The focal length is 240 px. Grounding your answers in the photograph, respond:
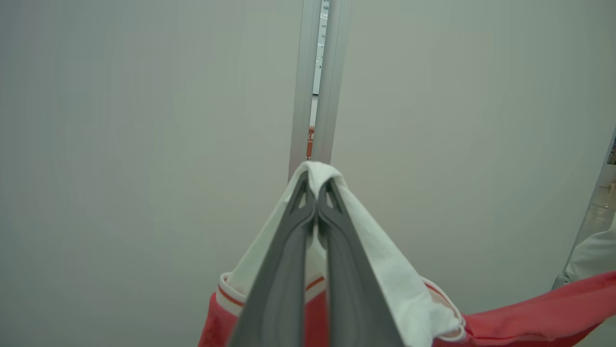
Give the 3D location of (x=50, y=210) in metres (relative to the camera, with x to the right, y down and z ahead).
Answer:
(-0.405, 0.070, 0.350)

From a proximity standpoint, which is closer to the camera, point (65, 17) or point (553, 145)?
point (65, 17)

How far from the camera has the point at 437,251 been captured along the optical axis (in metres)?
0.561

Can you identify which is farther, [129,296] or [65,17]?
[129,296]

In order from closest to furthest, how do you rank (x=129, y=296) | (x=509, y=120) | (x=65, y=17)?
(x=65, y=17), (x=129, y=296), (x=509, y=120)

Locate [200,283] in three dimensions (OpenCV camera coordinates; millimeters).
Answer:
(-199, 219, 433)

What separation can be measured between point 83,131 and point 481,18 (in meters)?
0.728

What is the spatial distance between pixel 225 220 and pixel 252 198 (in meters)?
0.061

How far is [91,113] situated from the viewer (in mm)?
339

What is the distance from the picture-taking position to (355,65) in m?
0.417

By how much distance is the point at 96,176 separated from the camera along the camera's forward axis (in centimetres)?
35.7

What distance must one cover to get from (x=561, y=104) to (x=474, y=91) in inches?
10.15

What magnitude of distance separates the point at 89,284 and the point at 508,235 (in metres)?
0.949

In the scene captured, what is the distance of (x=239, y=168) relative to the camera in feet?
1.345

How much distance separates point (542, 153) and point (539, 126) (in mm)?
69

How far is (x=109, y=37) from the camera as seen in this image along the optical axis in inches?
12.71

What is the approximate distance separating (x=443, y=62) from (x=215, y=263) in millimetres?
583

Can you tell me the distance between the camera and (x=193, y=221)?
40.8 centimetres

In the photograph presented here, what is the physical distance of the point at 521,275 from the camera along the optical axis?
66.5 cm

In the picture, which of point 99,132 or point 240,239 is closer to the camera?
point 99,132

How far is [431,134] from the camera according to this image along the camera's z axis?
0.487 metres

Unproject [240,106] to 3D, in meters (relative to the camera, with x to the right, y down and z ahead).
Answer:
(-0.110, -0.100, 0.391)

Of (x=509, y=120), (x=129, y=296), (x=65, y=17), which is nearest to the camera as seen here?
(x=65, y=17)
